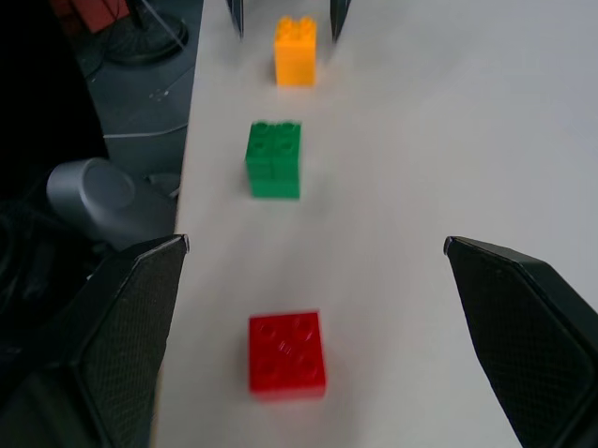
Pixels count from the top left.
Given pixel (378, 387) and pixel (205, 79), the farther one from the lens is pixel (205, 79).
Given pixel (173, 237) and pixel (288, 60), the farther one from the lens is pixel (288, 60).
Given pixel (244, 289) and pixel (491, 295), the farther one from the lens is pixel (244, 289).
